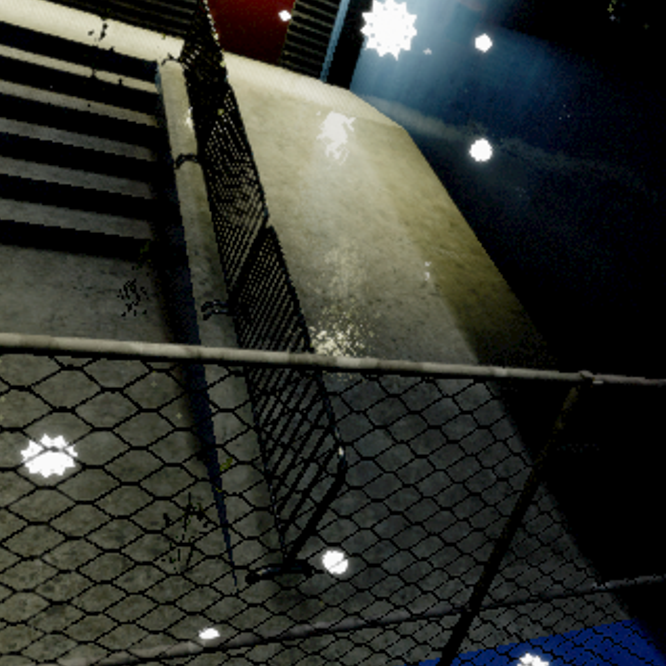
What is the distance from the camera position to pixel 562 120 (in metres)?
6.58

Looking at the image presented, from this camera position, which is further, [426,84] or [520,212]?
[426,84]

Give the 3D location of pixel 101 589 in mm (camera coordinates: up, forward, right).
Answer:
(-1223, 3557, -1093)

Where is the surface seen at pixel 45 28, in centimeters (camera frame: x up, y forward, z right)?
(357, 790, -329)

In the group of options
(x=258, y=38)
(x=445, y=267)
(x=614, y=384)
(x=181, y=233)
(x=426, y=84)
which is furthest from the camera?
(x=258, y=38)

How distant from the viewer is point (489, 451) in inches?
203

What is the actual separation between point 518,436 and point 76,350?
14.7ft

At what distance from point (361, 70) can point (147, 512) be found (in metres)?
9.14

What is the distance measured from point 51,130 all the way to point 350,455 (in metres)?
4.93

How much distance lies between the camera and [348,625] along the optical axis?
7.82 ft

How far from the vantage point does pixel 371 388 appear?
522 centimetres

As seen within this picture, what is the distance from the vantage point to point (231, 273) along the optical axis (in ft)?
18.6

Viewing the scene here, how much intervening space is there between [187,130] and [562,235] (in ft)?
13.4

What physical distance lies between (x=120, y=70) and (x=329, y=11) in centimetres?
445

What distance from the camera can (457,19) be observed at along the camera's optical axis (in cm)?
853

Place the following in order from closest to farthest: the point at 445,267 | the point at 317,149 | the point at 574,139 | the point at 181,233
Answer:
1. the point at 181,233
2. the point at 574,139
3. the point at 445,267
4. the point at 317,149

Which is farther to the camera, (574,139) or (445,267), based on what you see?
(445,267)

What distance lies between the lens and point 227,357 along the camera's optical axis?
165 cm

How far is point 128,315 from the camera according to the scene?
19.2ft

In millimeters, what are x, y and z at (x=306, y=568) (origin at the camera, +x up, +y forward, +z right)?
(-1273, 3872, -113)

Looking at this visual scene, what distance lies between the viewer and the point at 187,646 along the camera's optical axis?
85.6 inches

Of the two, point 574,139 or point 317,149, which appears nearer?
point 574,139

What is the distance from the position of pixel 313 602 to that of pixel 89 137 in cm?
564
